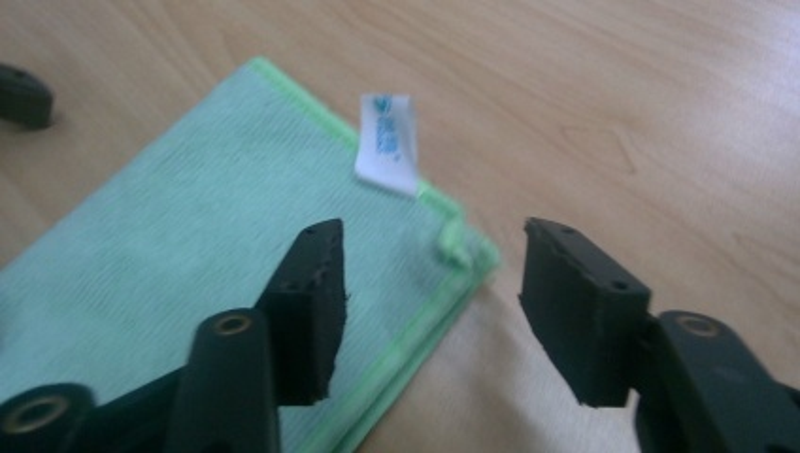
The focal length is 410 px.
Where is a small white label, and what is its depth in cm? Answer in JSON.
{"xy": [387, 146], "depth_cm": 15.8}
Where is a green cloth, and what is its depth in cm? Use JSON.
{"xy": [163, 255], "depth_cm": 14.3}
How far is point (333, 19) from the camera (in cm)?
19.2
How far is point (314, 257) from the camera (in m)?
0.08
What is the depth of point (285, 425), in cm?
11.7
